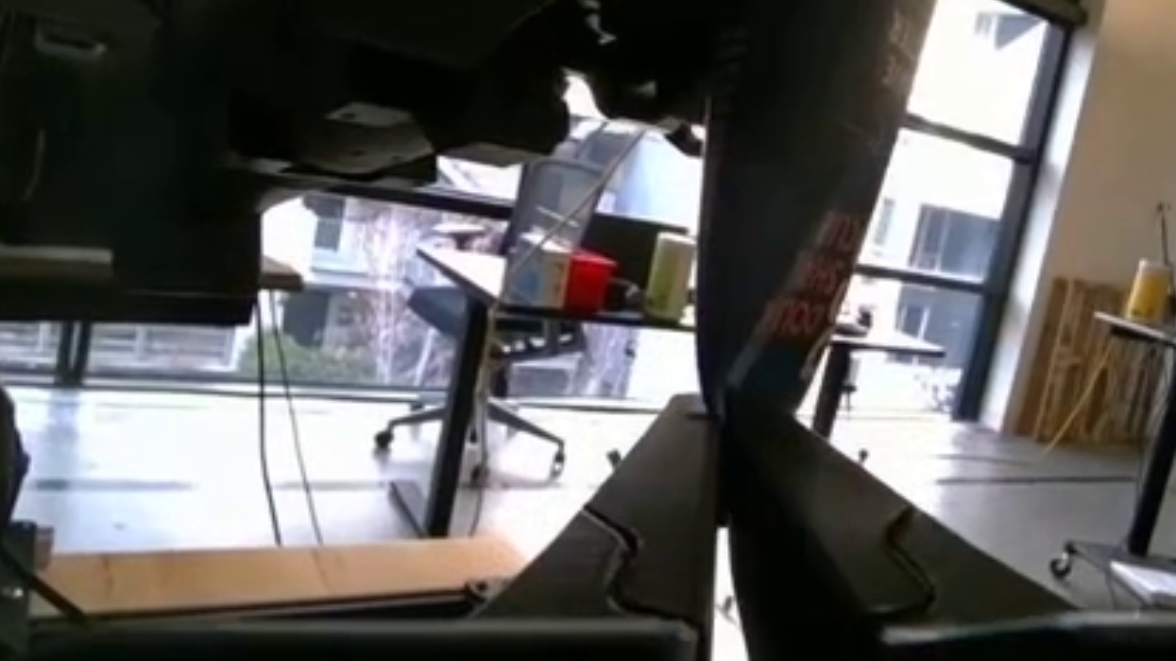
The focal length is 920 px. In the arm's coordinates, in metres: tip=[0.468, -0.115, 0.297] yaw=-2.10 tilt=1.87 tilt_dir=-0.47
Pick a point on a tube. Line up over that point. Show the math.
Tube: pixel (817, 182)
Where the gripper would land: (730, 420)
Gap right in the picture ≈ 0.004 m
Gap up in the picture ≈ -0.006 m (measured parallel to the ground, though from here the point appears above the landing spot)
Picture right, in the arm's axes = (cos(yaw), sin(yaw)) = (cos(-2.10), sin(-2.10)) = (-0.505, -0.863)
Picture up, in the arm's axes = (-sin(yaw), cos(yaw)) = (0.863, -0.505)
Move = gap right * picture right + gap up * picture up = 0.004 * (-0.505, -0.863) + (-0.006) * (0.863, -0.505) = (-0.007, 0.000) m
Goal = tip + move = (0.468, -0.115) + (-0.007, 0.000) = (0.461, -0.115) m
Length of the move = sqrt((-0.007)^2 + 0.000^2) = 0.007 m
Lined up to begin with (within 0.02 m)? 0.007 < 0.02, so yes
